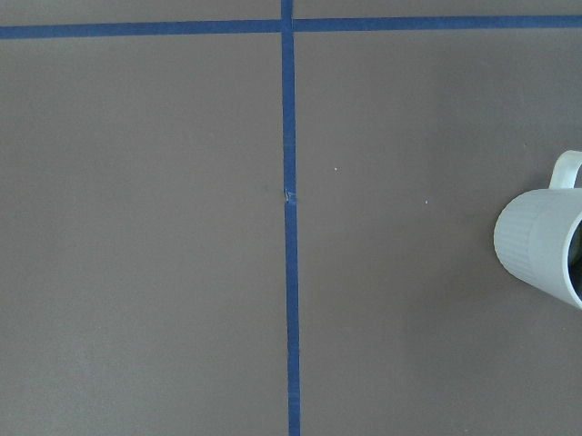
What is the distance between the camera and point (502, 404) (centimetres)? Tell me briefly. Point (502, 404) lies at roughly 35 centimetres from the camera.
Length of the straight line joining point (543, 121) and point (192, 251) (centimetres)? Tell me briefly. Measured point to point, point (543, 121) and point (192, 251) are 30 centimetres apart.
Checking: how far is point (543, 121) from my camera right now (centimetres)? Tell me briefly. The distance from the camera to point (543, 121) is 34 centimetres.
